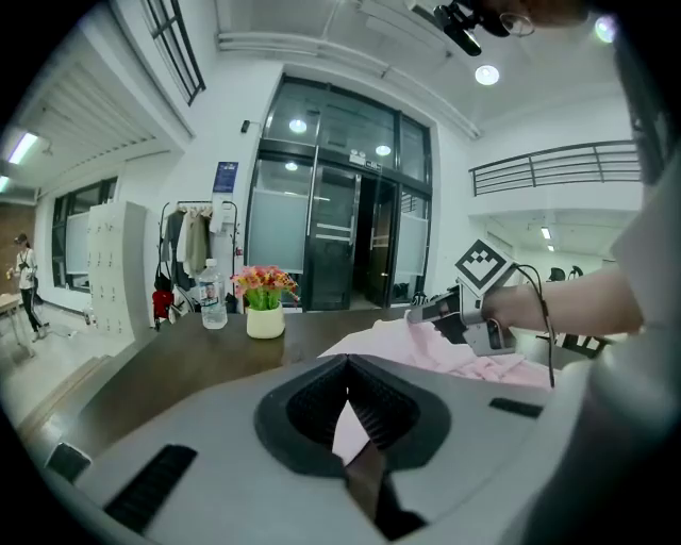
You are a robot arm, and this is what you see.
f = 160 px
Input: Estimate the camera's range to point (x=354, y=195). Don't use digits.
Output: Two hundred sixty centimetres.
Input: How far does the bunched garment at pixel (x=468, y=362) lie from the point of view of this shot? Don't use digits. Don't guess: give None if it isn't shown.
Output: Twenty-nine centimetres.
